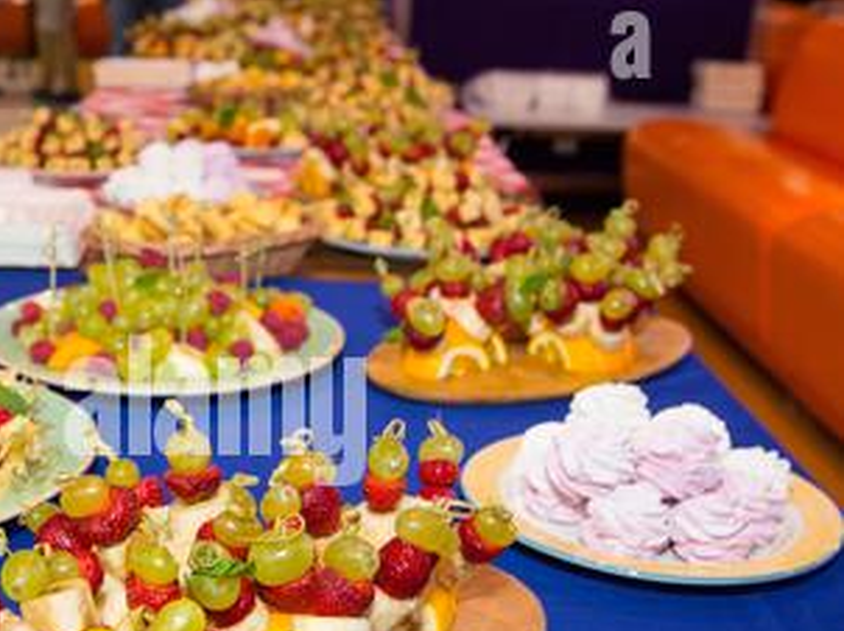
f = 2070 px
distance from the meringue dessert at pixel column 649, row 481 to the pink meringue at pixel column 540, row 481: 6.7 cm.
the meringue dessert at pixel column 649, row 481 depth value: 111.7 cm.
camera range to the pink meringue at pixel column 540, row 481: 116.0 cm.
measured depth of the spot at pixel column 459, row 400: 137.2 cm.
